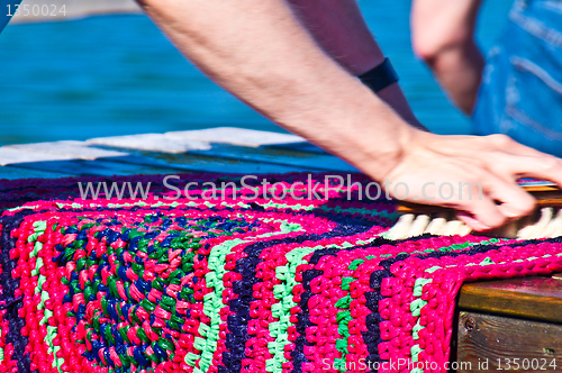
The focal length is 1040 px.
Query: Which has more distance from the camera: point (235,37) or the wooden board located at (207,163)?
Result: wooden board located at (207,163)
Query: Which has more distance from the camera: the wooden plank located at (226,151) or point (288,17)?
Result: wooden plank located at (226,151)
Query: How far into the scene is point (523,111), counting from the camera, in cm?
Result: 202.7
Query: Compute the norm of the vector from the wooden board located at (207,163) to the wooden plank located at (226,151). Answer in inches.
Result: 4.9
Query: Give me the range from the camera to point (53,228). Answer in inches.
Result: 45.6
